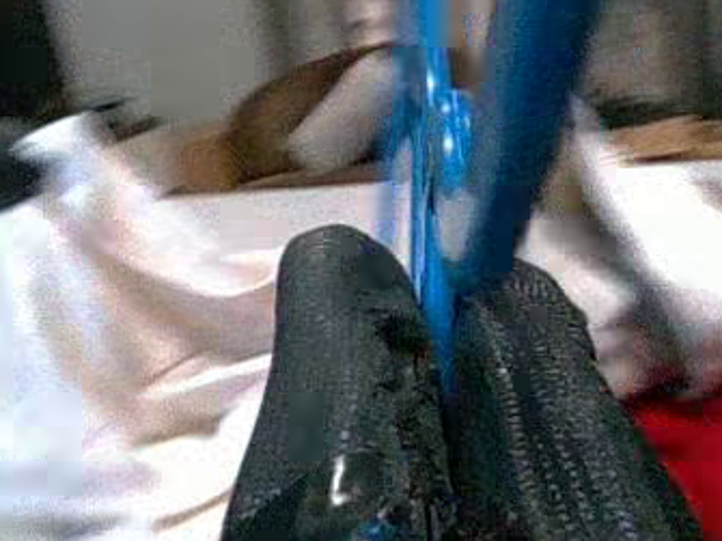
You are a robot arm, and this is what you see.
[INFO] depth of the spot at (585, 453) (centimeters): 6.3
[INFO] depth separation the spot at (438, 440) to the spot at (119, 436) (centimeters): 27.6
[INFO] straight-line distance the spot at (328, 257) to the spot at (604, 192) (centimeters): 21.3
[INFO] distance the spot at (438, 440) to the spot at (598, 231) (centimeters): 23.0
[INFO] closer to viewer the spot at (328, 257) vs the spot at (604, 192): spot at (328, 257)
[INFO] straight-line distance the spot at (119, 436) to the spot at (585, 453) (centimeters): 30.4
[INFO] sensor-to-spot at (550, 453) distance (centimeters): 6.3
